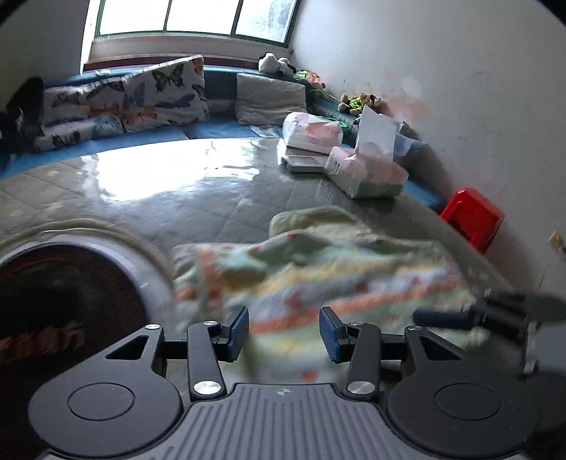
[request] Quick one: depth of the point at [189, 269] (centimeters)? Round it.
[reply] 21 centimeters
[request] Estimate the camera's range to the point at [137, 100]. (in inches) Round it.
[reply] 49 inches
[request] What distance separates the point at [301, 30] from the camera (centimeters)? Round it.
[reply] 209 centimeters
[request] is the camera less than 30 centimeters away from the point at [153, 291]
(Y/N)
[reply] Y
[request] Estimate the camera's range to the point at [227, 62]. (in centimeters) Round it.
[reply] 179 centimeters
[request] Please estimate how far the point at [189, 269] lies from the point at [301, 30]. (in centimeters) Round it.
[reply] 302 centimeters
